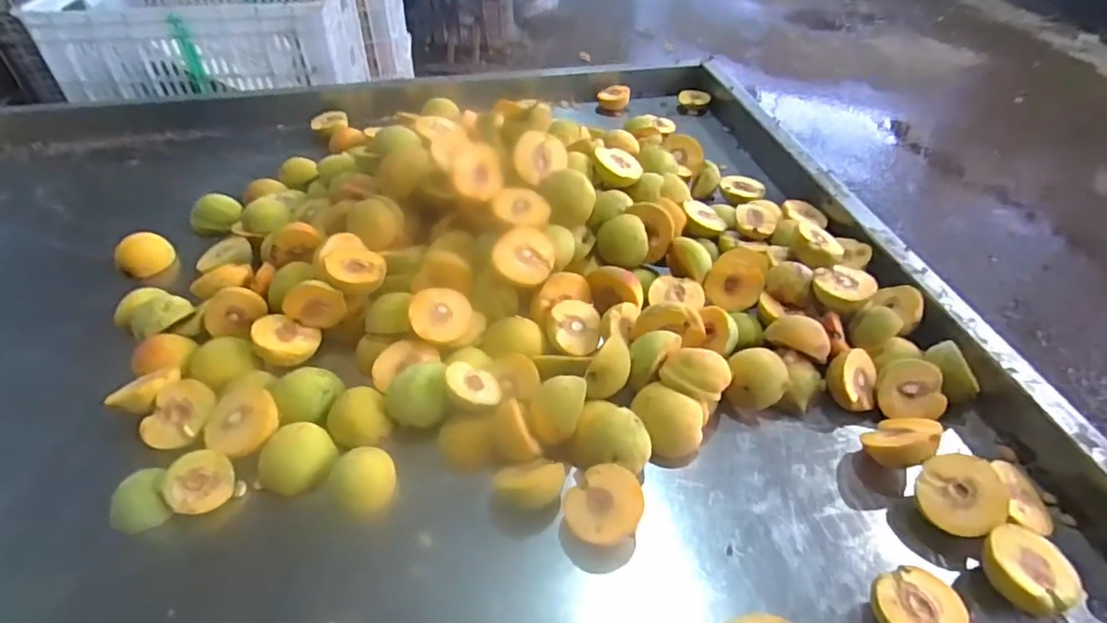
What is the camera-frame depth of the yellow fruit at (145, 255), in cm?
73.0
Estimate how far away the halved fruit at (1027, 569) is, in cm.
43.0
